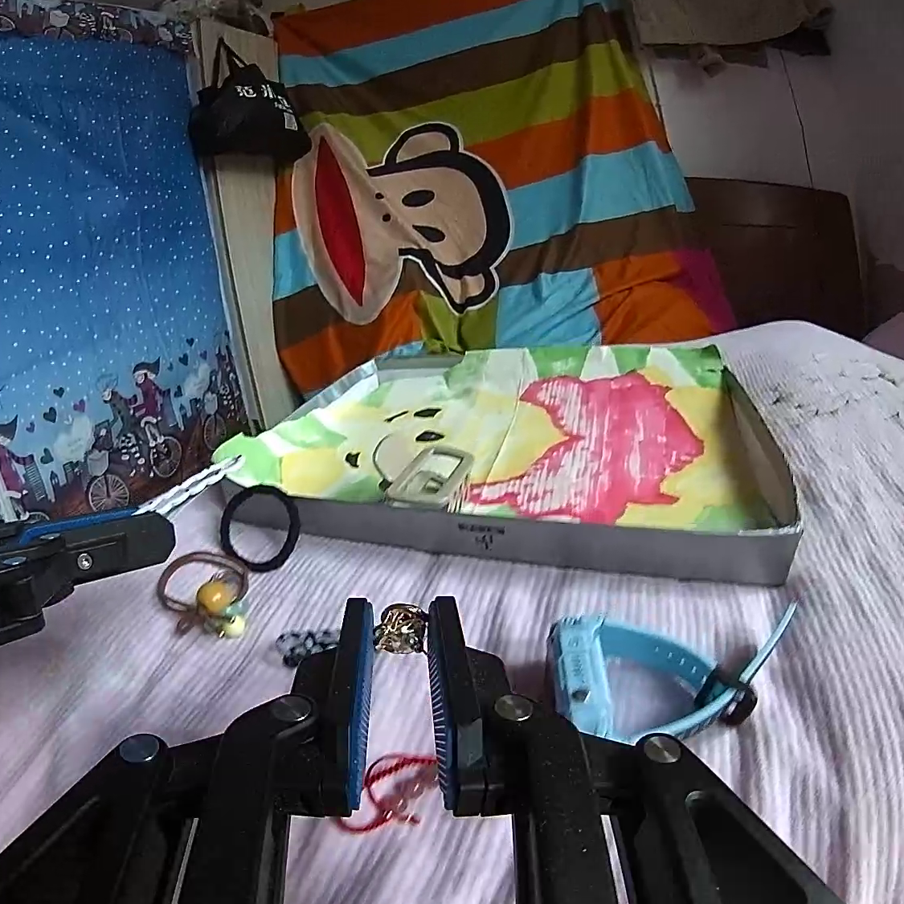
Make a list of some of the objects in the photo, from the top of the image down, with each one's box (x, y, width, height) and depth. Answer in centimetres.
1. black bag: [189, 38, 122, 126], 97.6 cm
2. brown beaded hair tie: [157, 551, 91, 86], 22.4 cm
3. light blue watch: [549, 603, 248, 140], 14.9 cm
4. red string bracelet: [336, 753, 100, 81], 14.7 cm

